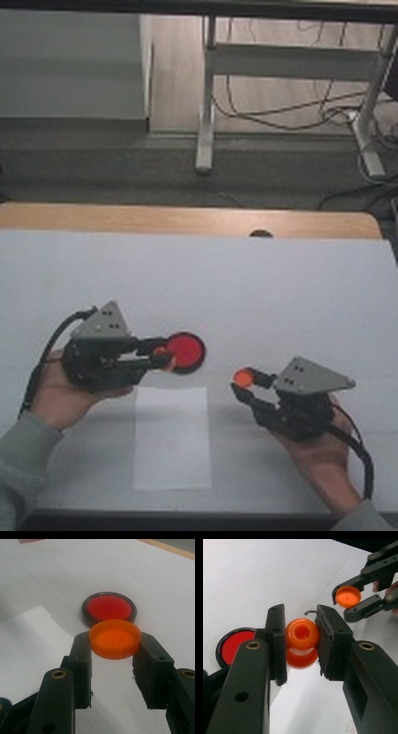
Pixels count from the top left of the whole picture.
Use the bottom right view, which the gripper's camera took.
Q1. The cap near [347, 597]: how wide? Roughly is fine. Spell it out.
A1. Three centimetres

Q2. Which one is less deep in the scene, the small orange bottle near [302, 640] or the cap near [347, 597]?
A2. The small orange bottle

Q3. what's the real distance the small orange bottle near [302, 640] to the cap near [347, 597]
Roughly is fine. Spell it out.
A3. Twelve centimetres

